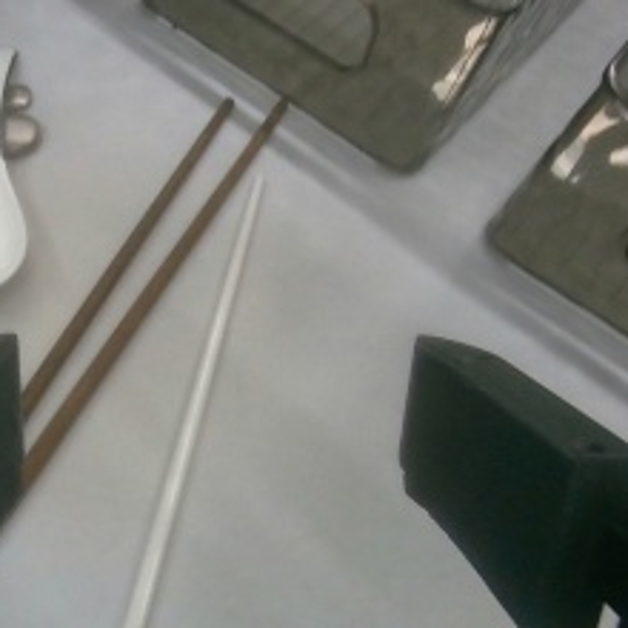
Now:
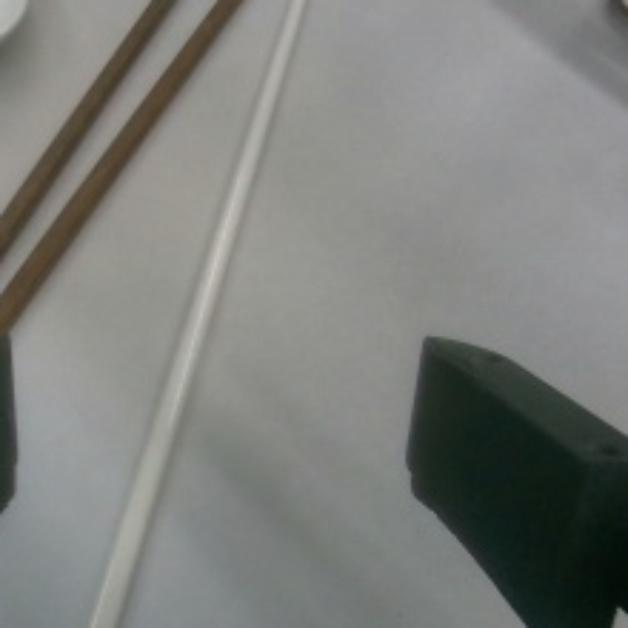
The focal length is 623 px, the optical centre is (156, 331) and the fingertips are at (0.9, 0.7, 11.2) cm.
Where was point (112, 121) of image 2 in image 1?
[93, 341]
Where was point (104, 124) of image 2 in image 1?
[88, 341]
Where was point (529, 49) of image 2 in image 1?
[427, 276]
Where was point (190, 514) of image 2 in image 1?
out of view
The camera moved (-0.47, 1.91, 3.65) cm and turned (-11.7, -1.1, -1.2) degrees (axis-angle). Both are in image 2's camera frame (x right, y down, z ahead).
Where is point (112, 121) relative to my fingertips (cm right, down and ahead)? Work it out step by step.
In image 1: (93, 341)
Lens distortion: small
With the camera's turn undone = (93, 341) rotated by (11.7, 1.1, 1.2) degrees = (105, 211)
Shift in y = 211 - 121 = 90 px
Pixels from centre = 211 - 331 = -120 px
Depth = (focal length * move down - pixels from centre * move ahead) / shift = (623 * 1.91 - (-120) * 3.65) / 90 = (1189.93 - (-438)) / 90 = 1627.93 / 90 = 18.1 cm
Right of the camera = (x - centre x) * depth / focal length = (112 - 156) * 18.1 / 623 = -1.3 cm
Down from the camera = (y - centre y) * depth / focal length = (121 - 331) * 18.1 / 623 = -6.1 cm
From the fingertips = (right, down, depth) - fingertips = (-1.3, -6.1, 18.1) - (0.9, 0.7, 11.2) = (-2.2, -6.8, 6.9) cm
Between the fingers? no
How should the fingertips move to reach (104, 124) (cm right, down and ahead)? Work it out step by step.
In image 1: (88, 341)
Lens distortion: small
With the camera's turn undone = (88, 341) rotated by (11.7, 1.1, 1.2) degrees = (100, 211)
Shift in y = 211 - 124 = 87 px
Pixels from centre = 211 - 331 = -120 px
Depth = (focal length * move down - pixels from centre * move ahead) / shift = (623 * 1.91 - (-120) * 3.65) / 87 = (1189.93 - (-438)) / 87 = 1627.93 / 87 = 18.7 cm
Right of the camera = (x - centre x) * depth / focal length = (104 - 156) * 18.7 / 623 = -1.6 cm
Down from the camera = (y - centre y) * depth / focal length = (124 - 331) * 18.7 / 623 = -6.2 cm
From the fingertips = (right, down, depth) - fingertips = (-1.6, -6.2, 18.7) - (0.9, 0.7, 11.2) = (-2.5, -6.9, 7.5) cm
Between the fingers? no
